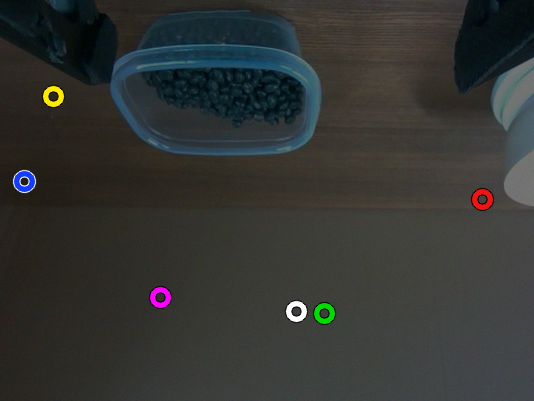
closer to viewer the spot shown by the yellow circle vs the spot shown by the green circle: The spot shown by the yellow circle.
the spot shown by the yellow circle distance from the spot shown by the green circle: 46.3 centimeters.
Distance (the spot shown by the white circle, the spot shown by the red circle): 35.6 centimeters.
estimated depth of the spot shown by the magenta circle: 59.0 centimeters.
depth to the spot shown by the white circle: 56.7 centimeters.
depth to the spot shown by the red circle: 57.8 centimeters.
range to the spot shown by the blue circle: 58.5 centimeters.
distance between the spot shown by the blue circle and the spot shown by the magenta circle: 28.7 centimeters.
